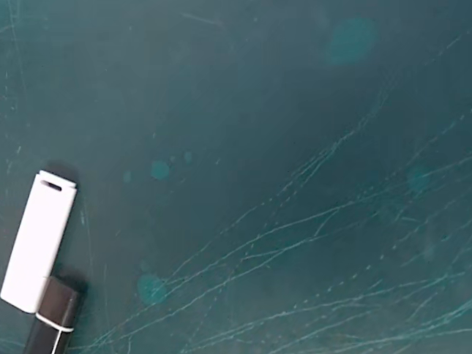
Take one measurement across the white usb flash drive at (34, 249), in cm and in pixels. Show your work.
Real size ≈ 5.8 cm
Edge pixels: (16, 306), (58, 175)
Size in pixels = sqrt((58 - 16)^2 + (306 - 175)^2) = 138 px
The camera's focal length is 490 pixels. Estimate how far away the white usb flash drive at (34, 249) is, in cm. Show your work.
Depth = focal length * real size / size in pixels = 490 * 5.8 / 138 = 20.6 cm
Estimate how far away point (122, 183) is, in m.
0.213
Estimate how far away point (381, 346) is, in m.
0.177
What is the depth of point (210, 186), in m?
0.201
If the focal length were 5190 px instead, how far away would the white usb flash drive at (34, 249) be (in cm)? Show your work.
Depth = focal length * real size / size in pixels = 5190 * 5.8 / 138 = 218.1 cm
